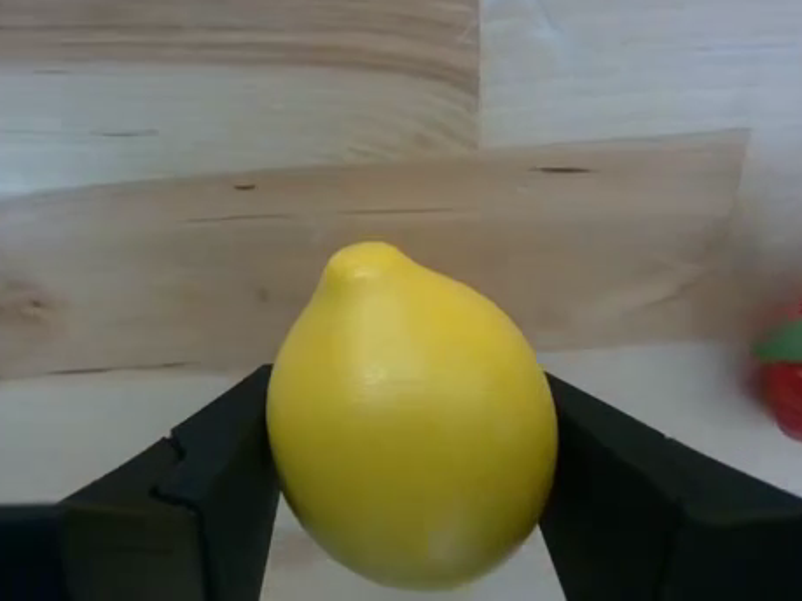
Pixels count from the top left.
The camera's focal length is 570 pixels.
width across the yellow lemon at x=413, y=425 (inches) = 1.8
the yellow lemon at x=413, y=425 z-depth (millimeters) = 75
